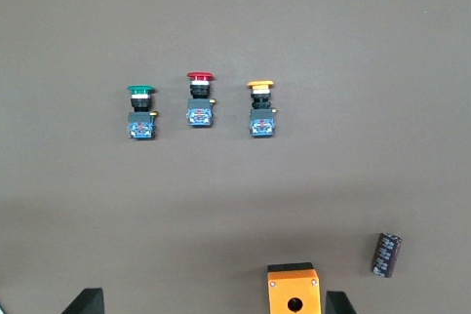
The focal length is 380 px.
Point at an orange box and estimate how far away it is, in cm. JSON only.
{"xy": [292, 283], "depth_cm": 53.5}
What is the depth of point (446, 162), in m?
0.57
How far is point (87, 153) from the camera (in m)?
0.59
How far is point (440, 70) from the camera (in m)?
0.56
